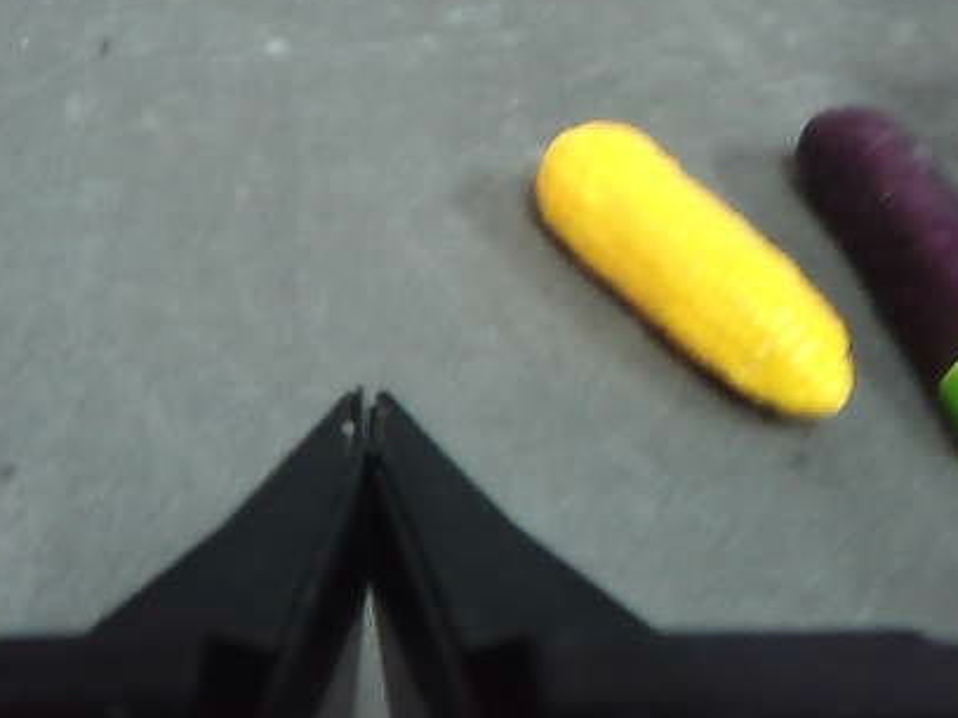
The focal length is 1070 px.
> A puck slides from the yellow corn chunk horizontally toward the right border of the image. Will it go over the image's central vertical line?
no
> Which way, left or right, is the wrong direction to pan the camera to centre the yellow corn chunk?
left
